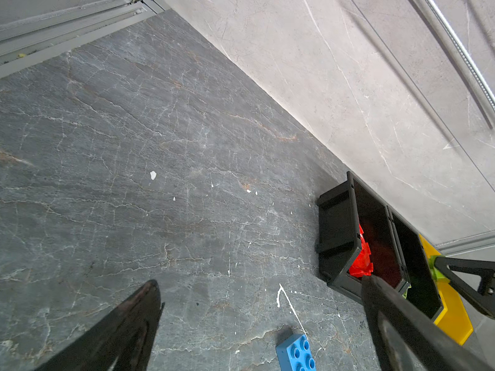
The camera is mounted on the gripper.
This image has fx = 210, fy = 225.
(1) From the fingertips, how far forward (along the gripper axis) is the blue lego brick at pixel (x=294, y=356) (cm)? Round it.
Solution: 5 centimetres
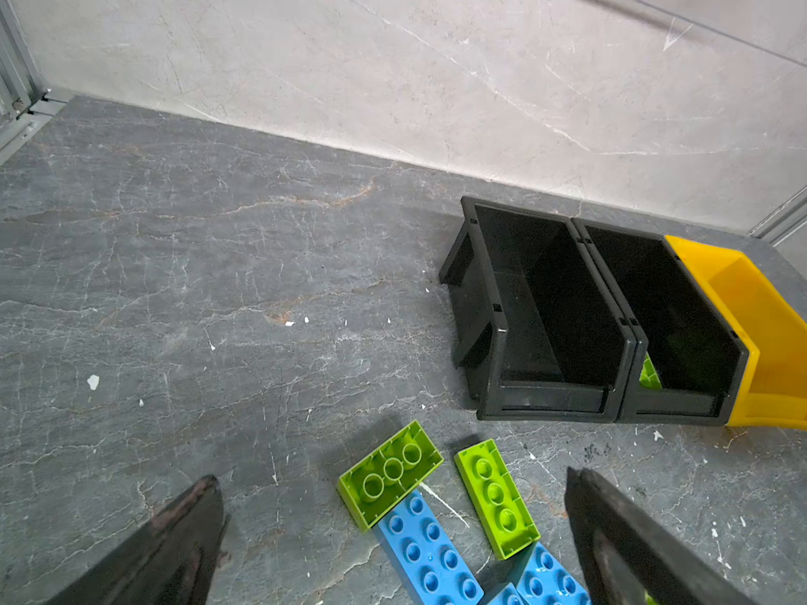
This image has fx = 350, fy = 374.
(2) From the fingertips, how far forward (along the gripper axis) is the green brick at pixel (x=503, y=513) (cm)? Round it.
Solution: 9 centimetres
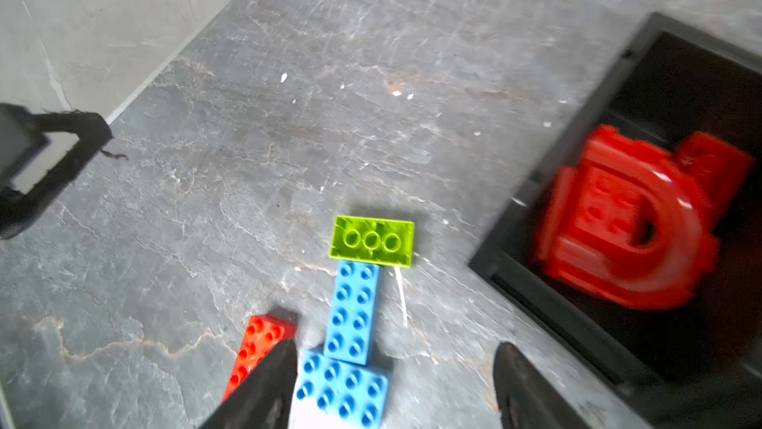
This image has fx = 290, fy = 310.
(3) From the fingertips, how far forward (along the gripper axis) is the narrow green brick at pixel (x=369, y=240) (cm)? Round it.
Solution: 13 centimetres
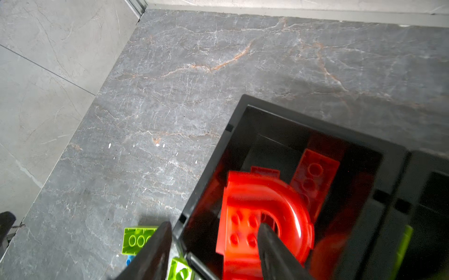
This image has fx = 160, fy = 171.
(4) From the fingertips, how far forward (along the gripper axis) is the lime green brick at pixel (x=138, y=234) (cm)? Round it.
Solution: 8 centimetres
